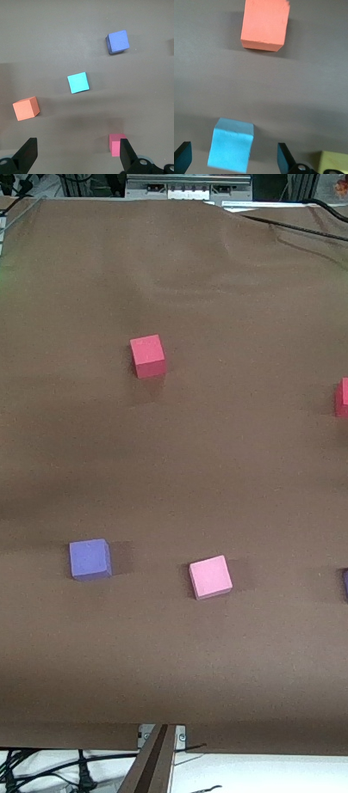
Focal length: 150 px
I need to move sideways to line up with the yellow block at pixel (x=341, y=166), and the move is 16.2 cm to the right.
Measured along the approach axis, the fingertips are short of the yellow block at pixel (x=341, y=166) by 5.7 cm.
